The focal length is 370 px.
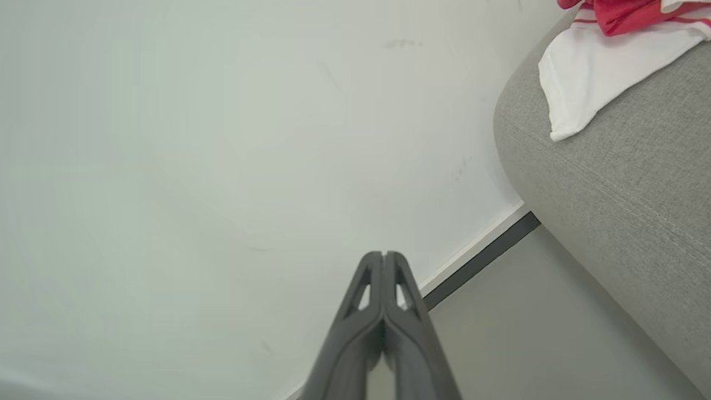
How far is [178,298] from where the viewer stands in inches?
28.70

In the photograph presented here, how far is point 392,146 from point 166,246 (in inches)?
17.46

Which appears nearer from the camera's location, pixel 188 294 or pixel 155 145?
pixel 155 145

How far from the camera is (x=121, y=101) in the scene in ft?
1.871

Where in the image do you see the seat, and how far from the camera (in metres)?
[695, 188], 0.183 metres

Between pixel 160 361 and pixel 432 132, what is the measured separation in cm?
75.9

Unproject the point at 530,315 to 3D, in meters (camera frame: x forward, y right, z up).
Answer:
(0.581, 0.301, -0.198)

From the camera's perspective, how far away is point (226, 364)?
2.678ft

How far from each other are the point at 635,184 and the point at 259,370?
0.842 m

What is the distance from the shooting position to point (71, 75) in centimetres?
55.3

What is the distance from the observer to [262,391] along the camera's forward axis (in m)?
0.864

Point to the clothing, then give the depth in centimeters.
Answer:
(627, 2), 26.2 centimeters

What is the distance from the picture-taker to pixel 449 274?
72.1 cm

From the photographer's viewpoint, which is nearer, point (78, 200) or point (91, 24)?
point (91, 24)

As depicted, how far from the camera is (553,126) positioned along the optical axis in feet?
1.013

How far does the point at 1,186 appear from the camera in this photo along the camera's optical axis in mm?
617

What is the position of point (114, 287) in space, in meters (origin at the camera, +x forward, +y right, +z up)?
(0.711, -0.462, -0.168)

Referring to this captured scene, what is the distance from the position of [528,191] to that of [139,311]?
75.5 cm
